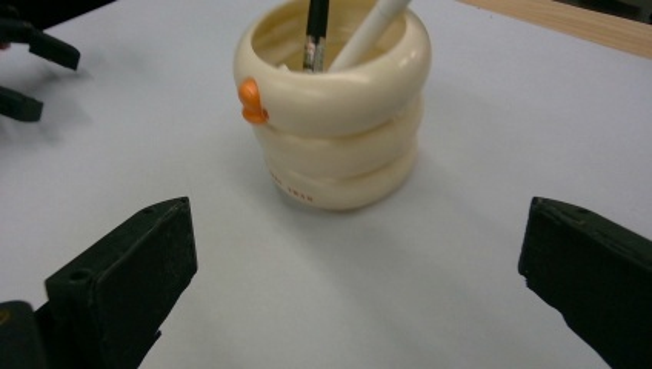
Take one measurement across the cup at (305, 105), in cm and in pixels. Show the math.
Actual size ≈ 9.6 cm
Edge pixels: (242, 105), (423, 105)
Size in the image = 423 − 242 = 181 px
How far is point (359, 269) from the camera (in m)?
0.192
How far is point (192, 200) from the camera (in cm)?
23.5
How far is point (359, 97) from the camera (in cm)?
14.4
